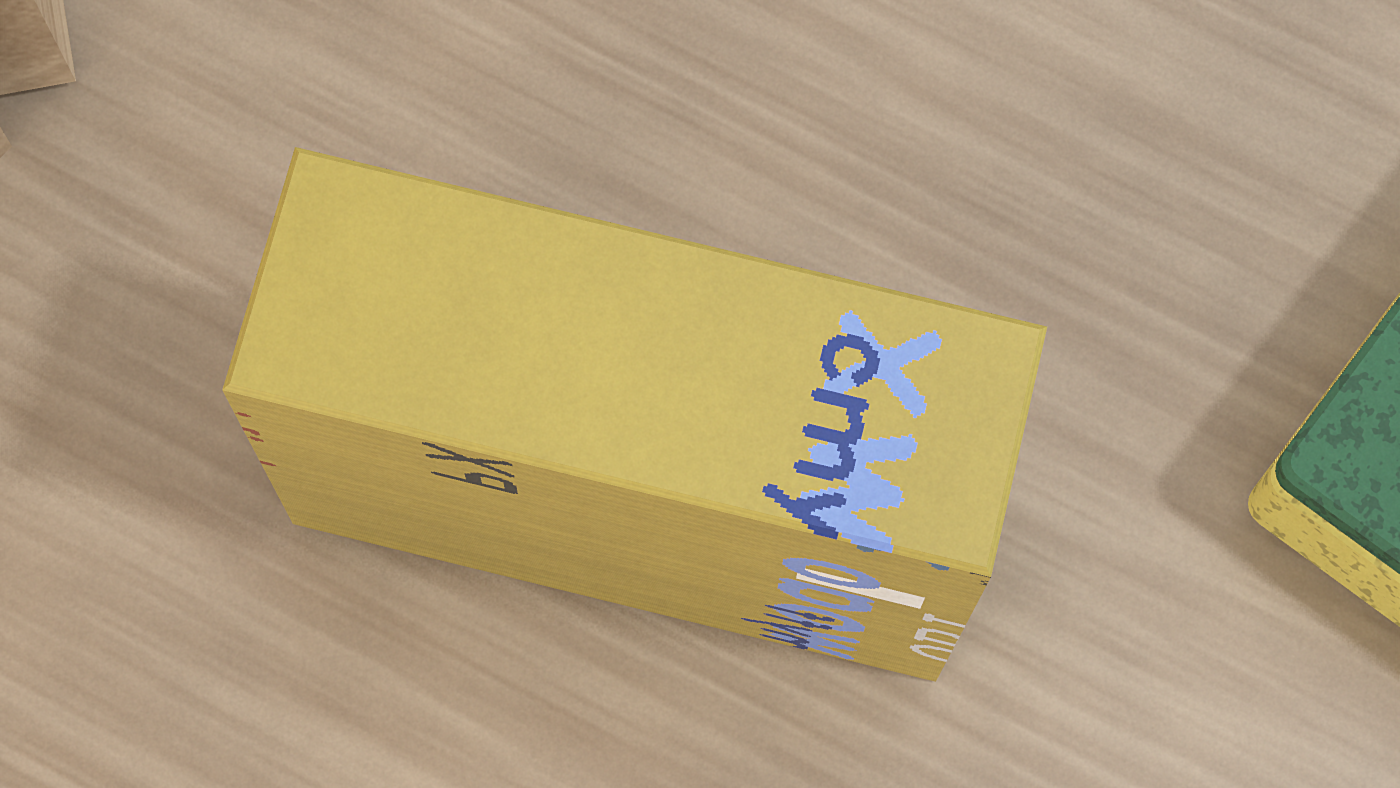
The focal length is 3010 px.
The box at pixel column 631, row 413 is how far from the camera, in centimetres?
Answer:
33.9cm.
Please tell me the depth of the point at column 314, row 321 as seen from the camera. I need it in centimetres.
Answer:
34.1cm.
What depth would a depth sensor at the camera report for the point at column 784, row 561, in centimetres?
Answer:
35.3cm.
